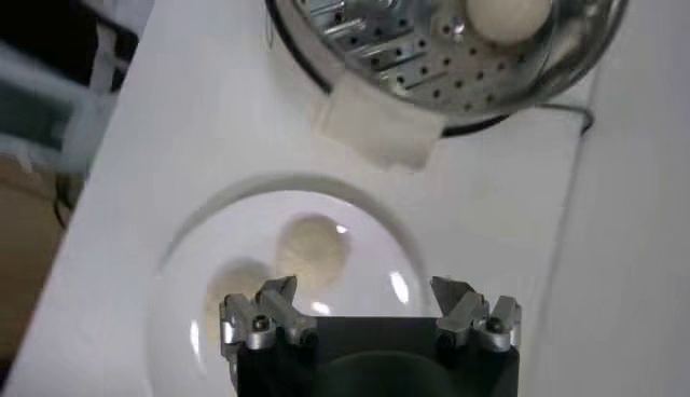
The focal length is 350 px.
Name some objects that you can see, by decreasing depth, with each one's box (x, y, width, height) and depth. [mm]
- white plate: [146, 191, 280, 206], 433 mm
- white cloth: [315, 73, 130, 96], 247 mm

